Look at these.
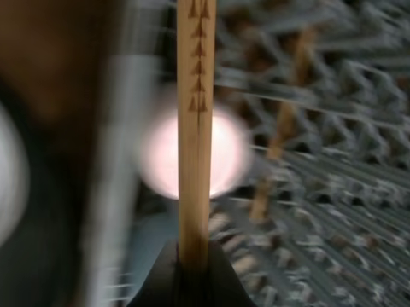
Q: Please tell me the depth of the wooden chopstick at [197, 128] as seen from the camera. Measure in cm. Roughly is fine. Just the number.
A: 8
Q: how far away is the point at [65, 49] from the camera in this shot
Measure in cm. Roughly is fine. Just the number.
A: 21
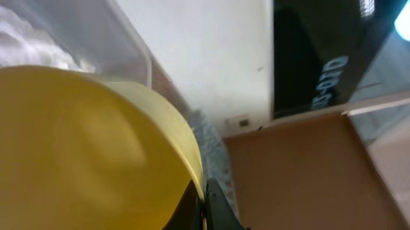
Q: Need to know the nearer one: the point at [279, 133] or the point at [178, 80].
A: point at [178, 80]
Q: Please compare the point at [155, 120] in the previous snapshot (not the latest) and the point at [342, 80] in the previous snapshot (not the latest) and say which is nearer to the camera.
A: point at [155, 120] in the previous snapshot (not the latest)
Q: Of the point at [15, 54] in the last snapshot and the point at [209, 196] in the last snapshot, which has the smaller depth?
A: point at [209, 196] in the last snapshot
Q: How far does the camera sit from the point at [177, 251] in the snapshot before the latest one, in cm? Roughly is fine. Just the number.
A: 8
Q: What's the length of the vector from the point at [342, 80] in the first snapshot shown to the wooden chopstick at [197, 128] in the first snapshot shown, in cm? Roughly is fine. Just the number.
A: 26
